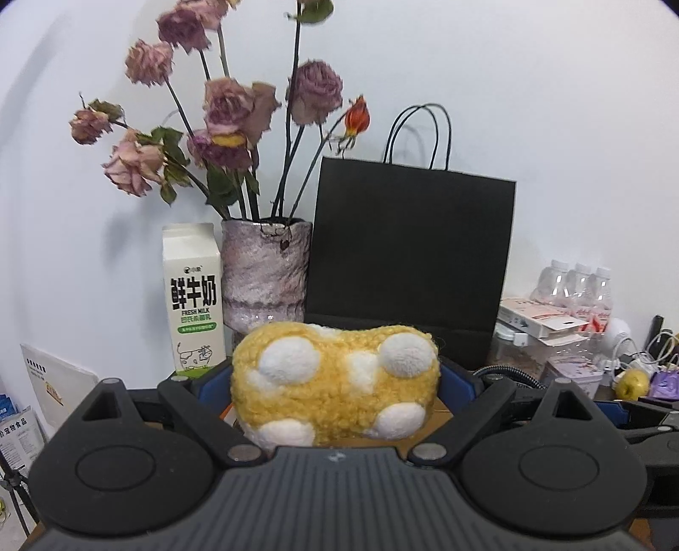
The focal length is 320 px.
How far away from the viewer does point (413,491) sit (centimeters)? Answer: 5 centimeters
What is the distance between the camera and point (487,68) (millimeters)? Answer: 409 millimeters
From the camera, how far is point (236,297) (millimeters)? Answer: 391 millimeters
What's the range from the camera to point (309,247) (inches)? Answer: 16 inches
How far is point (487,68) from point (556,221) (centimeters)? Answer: 29 centimeters
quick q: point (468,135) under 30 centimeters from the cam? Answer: no
